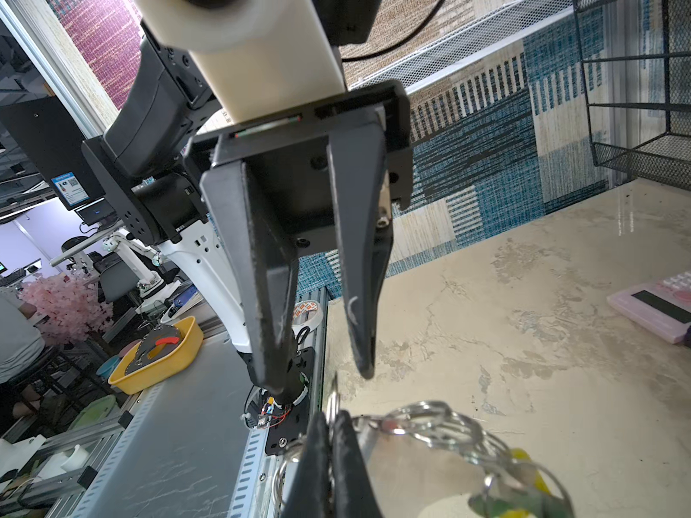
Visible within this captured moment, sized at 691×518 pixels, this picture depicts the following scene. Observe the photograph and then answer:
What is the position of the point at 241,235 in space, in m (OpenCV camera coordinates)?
(-0.039, -0.008, 0.108)

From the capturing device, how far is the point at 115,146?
304mm

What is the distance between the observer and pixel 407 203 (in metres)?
0.163

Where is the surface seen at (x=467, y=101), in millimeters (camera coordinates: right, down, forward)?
(251, -307, 614)

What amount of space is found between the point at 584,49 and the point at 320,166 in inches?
28.74

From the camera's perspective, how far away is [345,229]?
101 millimetres

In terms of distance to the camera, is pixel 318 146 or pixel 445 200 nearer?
pixel 318 146

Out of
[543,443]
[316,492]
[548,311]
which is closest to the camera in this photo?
[316,492]

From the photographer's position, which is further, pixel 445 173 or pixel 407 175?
pixel 445 173

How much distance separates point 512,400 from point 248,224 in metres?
0.411

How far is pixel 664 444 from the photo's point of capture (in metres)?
0.297

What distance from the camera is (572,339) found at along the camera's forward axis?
41.3 cm

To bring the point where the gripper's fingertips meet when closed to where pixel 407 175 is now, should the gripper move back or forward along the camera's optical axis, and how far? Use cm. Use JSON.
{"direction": "forward", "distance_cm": 5.3}

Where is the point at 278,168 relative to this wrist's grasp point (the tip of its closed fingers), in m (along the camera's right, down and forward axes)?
(-0.023, -0.086, 0.029)

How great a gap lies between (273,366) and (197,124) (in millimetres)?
249

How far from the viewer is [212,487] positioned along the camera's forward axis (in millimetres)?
455

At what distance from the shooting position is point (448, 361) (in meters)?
0.465

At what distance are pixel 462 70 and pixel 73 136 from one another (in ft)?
2.975

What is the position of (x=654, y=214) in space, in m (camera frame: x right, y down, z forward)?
(0.530, -0.072, 0.530)

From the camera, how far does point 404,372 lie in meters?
0.483

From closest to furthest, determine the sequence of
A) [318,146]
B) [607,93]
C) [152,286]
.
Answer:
[318,146], [607,93], [152,286]

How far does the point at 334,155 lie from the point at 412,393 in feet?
1.386

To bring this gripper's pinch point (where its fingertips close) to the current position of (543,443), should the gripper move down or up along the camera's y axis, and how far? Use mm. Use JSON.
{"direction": "down", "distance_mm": 140}

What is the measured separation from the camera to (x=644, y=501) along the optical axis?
27.3 centimetres

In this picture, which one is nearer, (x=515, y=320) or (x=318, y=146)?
(x=318, y=146)

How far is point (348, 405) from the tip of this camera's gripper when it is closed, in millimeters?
421
